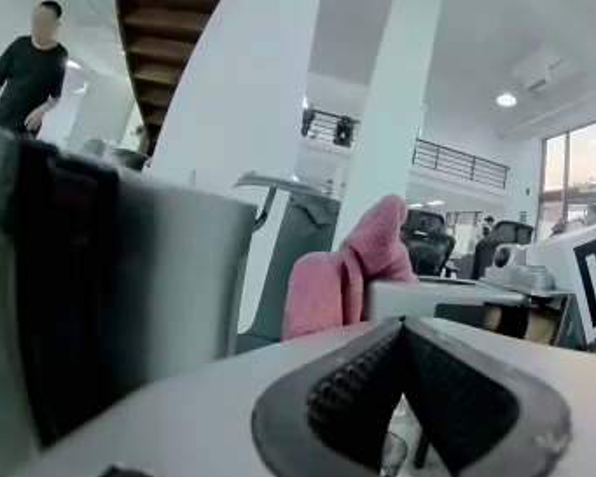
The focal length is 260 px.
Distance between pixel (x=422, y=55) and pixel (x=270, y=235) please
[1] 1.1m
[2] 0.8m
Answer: 1
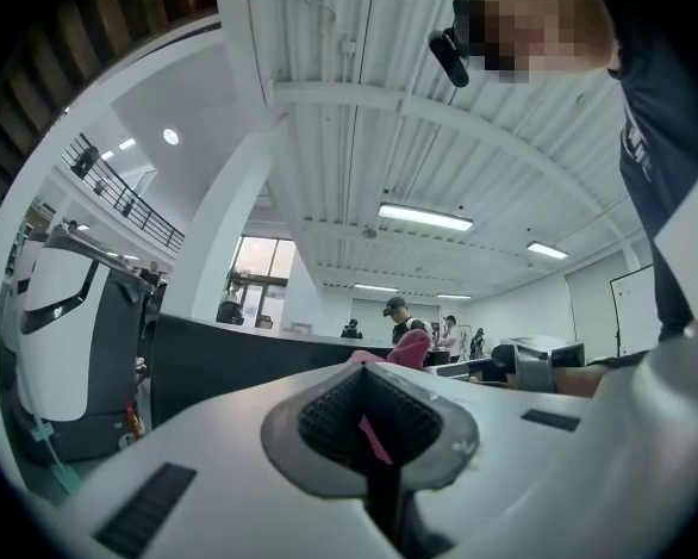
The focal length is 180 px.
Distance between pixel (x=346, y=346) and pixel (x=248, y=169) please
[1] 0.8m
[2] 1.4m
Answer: 2
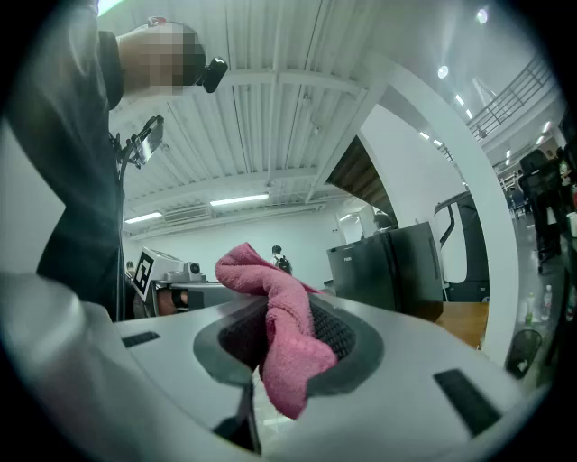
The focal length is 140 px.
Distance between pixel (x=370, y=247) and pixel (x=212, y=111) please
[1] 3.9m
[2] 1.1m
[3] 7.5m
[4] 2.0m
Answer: 4
